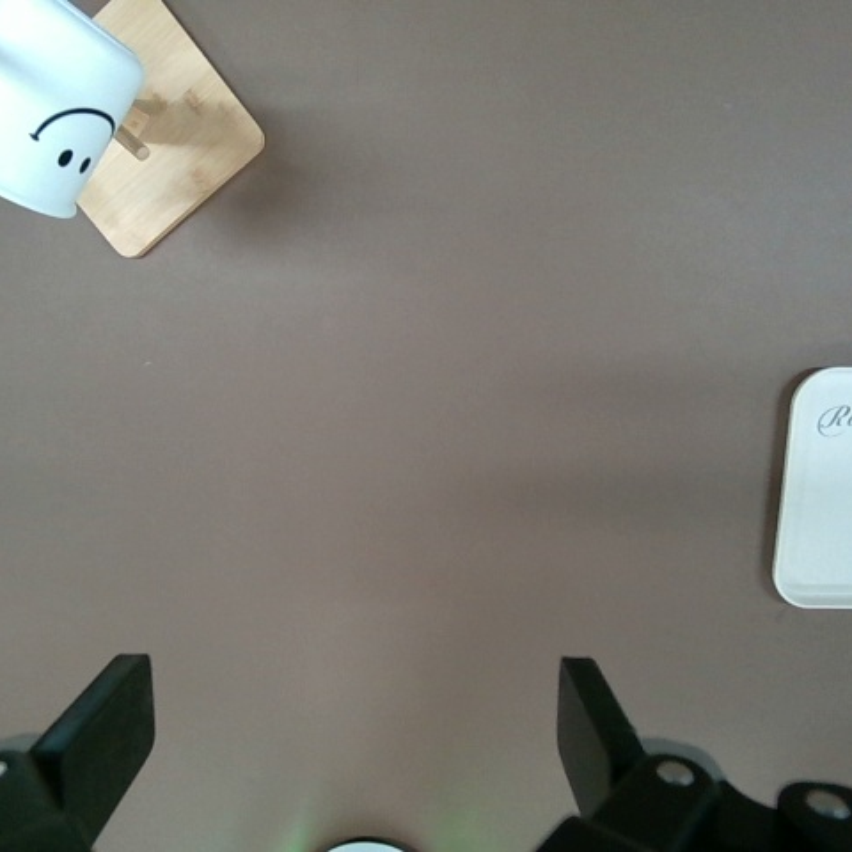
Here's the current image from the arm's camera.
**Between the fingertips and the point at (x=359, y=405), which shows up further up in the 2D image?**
the point at (x=359, y=405)

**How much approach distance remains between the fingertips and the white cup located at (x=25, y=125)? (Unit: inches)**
6.3

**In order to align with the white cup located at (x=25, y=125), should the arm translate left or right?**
left

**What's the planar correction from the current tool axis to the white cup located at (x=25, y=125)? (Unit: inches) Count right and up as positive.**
[-6.3, 7.4]

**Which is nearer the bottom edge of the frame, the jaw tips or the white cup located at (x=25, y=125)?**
the jaw tips

